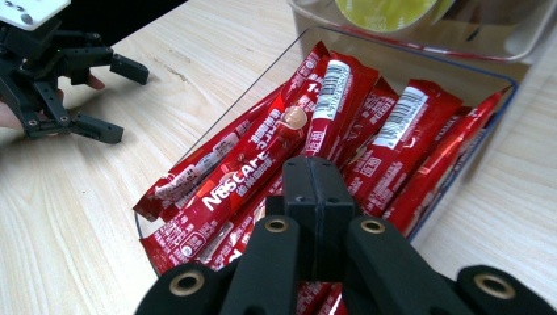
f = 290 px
### The spot at x=71, y=232 farther than the spot at x=448, y=37 by?
[1] 2.8 in
[2] 4.8 in
[3] 0.9 in
[4] 1.6 in
2

### Give me the depth of the spot at x=322, y=59.
[1] 6.9 in
[2] 13.2 in
1

### please estimate depth for the spot at x=347, y=268
[1] 4.5 in
[2] 2.9 in
2

### which is deeper the spot at x=145, y=172 or the spot at x=422, y=70
[1] the spot at x=145, y=172
[2] the spot at x=422, y=70
1

### Would you say the spot at x=13, y=160 sits under 7 in away from the camera?
[1] Yes
[2] No
2

### Distance of the spot at x=322, y=59 relative to the spot at x=13, y=160?
[1] 2.9 in
[2] 6.4 in
[3] 14.0 in
3

